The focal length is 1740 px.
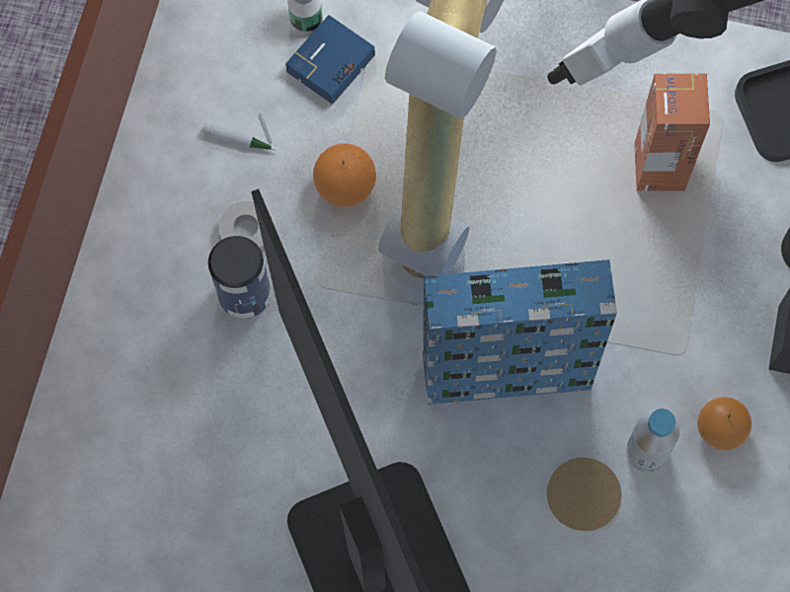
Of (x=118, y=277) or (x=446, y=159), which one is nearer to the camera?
(x=446, y=159)

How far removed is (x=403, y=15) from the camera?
230.2 cm

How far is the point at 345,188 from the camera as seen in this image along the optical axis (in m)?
2.153

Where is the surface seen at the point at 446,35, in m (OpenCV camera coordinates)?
(0.050, -0.254, 1.694)

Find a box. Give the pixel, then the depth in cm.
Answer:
[671, 131], 204.4 cm

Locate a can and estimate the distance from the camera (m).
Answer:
(239, 276), 2.054 m

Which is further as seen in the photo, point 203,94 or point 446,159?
point 203,94

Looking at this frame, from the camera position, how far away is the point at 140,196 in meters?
2.221

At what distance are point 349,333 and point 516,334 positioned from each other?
32.6 centimetres

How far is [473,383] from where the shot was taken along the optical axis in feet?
6.743

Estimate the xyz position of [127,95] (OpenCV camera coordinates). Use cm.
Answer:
(-34.7, -26.1, 226.1)

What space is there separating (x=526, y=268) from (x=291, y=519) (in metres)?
0.445

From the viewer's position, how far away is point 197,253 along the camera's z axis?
7.201 ft

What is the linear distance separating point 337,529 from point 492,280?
0.396m

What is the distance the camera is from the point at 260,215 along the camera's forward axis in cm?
167.9

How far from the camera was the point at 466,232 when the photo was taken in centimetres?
209.3

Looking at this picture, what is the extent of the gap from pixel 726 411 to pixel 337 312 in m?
0.490

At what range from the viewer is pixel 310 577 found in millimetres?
2048

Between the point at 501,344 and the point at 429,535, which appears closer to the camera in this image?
the point at 501,344
